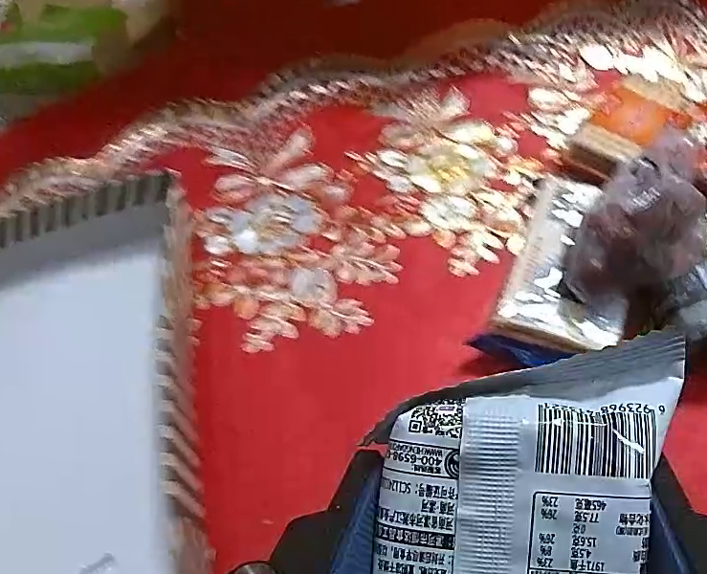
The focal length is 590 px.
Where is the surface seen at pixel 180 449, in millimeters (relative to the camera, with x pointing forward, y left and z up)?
(216, 69, -60)

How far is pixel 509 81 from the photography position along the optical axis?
15.63 inches

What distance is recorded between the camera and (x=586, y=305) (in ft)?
0.81

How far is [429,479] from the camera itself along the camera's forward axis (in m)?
0.10

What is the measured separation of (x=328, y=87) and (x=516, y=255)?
0.19 m

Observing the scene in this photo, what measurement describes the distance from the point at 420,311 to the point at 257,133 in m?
0.18

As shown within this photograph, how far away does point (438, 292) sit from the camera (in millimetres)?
284

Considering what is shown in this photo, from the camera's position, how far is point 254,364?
26.9cm

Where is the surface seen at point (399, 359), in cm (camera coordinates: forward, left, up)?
(26.2, -2.0, -3.2)

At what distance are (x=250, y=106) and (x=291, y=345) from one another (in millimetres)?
197

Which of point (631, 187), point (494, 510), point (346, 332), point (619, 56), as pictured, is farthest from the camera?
point (619, 56)

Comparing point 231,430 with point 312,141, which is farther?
point 312,141

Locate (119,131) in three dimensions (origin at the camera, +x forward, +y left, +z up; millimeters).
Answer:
(386, 170, 108)

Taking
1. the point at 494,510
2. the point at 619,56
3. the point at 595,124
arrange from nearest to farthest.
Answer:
the point at 494,510 < the point at 595,124 < the point at 619,56

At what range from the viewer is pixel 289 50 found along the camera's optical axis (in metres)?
0.39

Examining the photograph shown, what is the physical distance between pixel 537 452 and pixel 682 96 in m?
0.40

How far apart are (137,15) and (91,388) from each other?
29.0 cm

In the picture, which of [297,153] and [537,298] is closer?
[537,298]

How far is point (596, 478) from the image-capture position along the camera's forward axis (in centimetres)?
9.1

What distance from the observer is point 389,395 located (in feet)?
0.82

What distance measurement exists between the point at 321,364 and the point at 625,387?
0.590 feet

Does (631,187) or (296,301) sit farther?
(296,301)

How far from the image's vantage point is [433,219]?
0.32m
